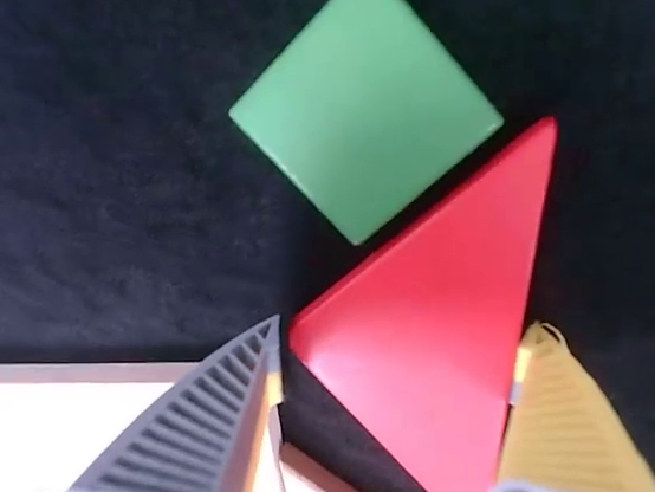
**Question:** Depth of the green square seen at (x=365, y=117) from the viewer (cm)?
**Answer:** Somewhere near 9.6 cm.

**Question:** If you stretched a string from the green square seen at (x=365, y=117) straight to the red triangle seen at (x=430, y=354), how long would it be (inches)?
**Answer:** ~2.0 in

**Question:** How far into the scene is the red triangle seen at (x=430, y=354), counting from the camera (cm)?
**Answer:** Estimated at 11.2 cm.

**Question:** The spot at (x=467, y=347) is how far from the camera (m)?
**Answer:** About 0.110 m from the camera.

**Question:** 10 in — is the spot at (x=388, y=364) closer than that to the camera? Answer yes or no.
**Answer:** yes

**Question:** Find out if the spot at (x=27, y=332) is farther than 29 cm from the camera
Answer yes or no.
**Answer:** no

